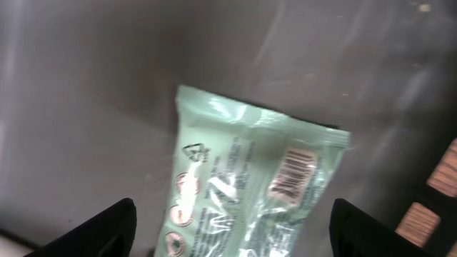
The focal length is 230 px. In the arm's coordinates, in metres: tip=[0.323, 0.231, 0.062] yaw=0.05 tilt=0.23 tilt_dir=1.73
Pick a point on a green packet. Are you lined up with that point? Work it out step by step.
Green packet: at (258, 158)
Spot straight below the gripper: (229, 177)
Error right in the image ~ 0.016 m
Error up in the image ~ 0.011 m
Image right, in the arm's axes = (cos(yaw), sin(yaw)) = (cos(0.05), sin(0.05)) = (0.999, 0.050)
Image up, in the arm's axes = (-sin(yaw), cos(yaw)) = (-0.050, 0.999)
Move = error right * image right + error up * image up = 0.016 * (0.999, 0.050) + 0.011 * (-0.050, 0.999) = (0.015, 0.012) m
Goal = tip + move = (0.323, 0.231) + (0.015, 0.012) = (0.338, 0.243) m
Distance to move = sqrt(0.015**2 + 0.012**2) = 0.019 m
Lined up (within 0.02 m)? 0.019 < 0.02, so yes
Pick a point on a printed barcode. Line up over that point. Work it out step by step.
Printed barcode: at (297, 167)
Spot straight below the gripper: (229, 177)
Error right in the image ~ 0.036 m
Error up in the image ~ 0.007 m
Image right, in the arm's axes = (cos(yaw), sin(yaw)) = (cos(0.05), sin(0.05)) = (0.999, 0.050)
Image up, in the arm's axes = (-sin(yaw), cos(yaw)) = (-0.050, 0.999)
Move = error right * image right + error up * image up = 0.036 * (0.999, 0.050) + 0.007 * (-0.050, 0.999) = (0.036, 0.009) m
Goal = tip + move = (0.323, 0.231) + (0.036, 0.009) = (0.359, 0.240) m
Distance to move = sqrt(0.036**2 + 0.009**2) = 0.037 m
Lined up before the move (within 0.02 m)? 0.037 >= 0.02, so no
